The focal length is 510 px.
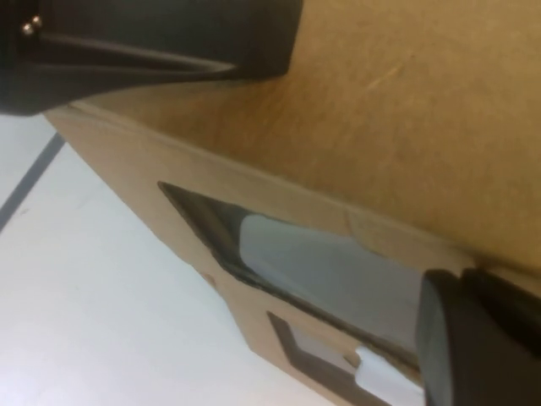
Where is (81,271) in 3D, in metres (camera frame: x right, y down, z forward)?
(-0.192, 0.067, 0.541)

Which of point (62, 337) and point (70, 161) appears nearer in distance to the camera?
point (62, 337)

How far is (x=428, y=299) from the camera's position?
112mm

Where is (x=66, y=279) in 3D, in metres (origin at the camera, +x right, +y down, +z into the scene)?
(-0.208, 0.075, 0.542)

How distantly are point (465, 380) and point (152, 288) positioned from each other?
1.486 ft

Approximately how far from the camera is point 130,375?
0.45 m

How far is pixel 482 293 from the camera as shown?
0.10 metres

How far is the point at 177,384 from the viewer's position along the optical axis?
431 mm

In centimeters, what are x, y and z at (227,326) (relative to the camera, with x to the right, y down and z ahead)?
(-3.1, 10.3, 44.7)

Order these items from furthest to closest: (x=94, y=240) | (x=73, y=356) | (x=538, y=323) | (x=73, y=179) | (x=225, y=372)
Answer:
(x=73, y=179) → (x=94, y=240) → (x=73, y=356) → (x=225, y=372) → (x=538, y=323)

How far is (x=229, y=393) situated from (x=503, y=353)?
0.36 m

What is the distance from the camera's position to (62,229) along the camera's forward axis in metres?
0.59

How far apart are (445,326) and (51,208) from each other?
600 mm

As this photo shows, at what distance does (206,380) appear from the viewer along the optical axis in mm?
424

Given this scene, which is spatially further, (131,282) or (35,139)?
(35,139)

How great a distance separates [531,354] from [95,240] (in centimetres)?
53.4

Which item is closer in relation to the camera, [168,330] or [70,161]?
[168,330]

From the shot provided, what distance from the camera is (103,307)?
0.50 m

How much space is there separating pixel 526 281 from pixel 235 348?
0.34m

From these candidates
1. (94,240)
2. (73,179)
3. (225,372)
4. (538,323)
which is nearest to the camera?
(538,323)

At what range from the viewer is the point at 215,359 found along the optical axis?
0.43 meters

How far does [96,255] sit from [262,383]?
24.3 centimetres

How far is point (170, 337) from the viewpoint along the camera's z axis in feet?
1.51
